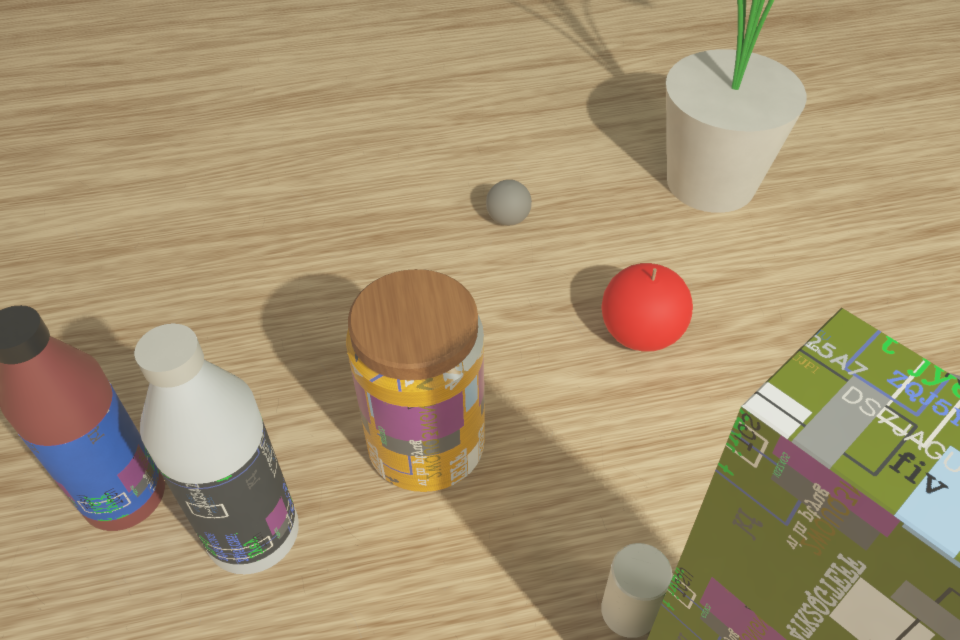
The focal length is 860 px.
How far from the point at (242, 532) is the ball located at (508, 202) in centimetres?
35.3 cm
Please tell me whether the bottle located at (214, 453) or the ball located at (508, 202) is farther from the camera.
the ball
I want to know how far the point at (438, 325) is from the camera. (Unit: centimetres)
49.7 cm
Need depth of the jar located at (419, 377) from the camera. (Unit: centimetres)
48.6 cm
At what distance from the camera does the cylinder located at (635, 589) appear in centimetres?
48.1 cm
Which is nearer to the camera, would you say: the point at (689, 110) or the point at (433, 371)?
the point at (433, 371)
